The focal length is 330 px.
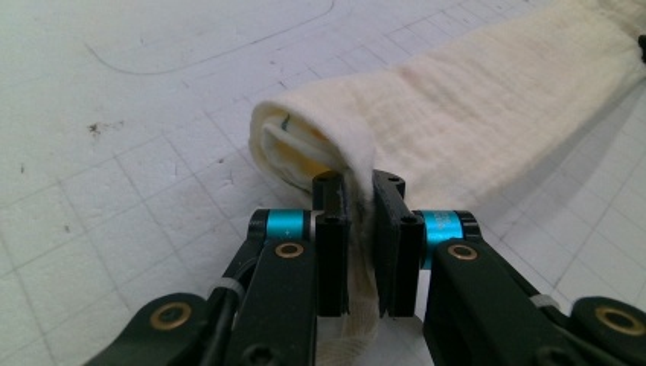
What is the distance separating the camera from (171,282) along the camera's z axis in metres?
0.10

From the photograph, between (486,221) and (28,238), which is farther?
(486,221)

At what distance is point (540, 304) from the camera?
0.06 meters

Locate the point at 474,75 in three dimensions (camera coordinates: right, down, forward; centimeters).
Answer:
(8.1, -5.6, 17.4)

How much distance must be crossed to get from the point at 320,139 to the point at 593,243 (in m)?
0.12

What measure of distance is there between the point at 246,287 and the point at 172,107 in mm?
104

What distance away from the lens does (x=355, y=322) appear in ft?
0.29

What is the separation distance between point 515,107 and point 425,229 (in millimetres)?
127

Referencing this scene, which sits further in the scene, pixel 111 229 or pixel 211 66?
pixel 211 66

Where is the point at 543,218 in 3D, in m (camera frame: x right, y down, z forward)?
(0.095, 0.016, 0.140)

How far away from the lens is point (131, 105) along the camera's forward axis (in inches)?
5.53

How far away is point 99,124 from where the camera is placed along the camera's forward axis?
13.3 centimetres

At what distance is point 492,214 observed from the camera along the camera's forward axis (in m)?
0.13

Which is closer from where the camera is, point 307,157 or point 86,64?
point 307,157

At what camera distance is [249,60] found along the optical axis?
0.17 metres

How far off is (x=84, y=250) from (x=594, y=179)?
0.22m

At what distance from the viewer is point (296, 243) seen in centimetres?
7.2

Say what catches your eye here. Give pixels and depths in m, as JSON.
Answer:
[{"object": "cloth", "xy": [457, 98], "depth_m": 0.164}]
